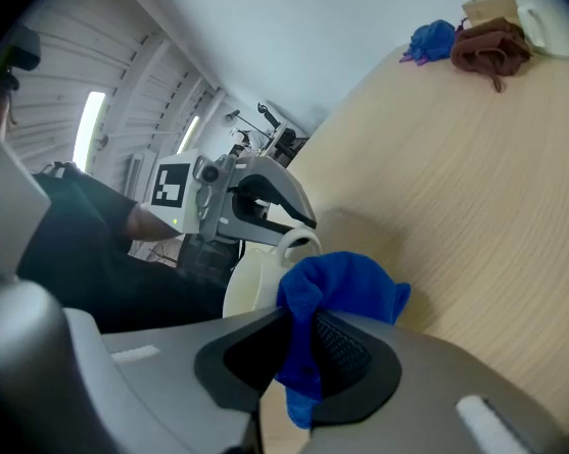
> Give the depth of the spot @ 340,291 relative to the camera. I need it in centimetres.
10.5 centimetres
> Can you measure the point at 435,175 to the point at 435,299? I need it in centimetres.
11.8 centimetres
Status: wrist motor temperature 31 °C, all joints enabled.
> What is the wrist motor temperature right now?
The wrist motor temperature is 31 °C.
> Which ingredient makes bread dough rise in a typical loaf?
Yeast
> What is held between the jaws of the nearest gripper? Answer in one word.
Cloth
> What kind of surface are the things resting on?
They are on a light, wood-colored tabletop.
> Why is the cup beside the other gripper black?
That cup isn't black; it is a white or cream color.
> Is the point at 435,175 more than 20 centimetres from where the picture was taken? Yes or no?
no
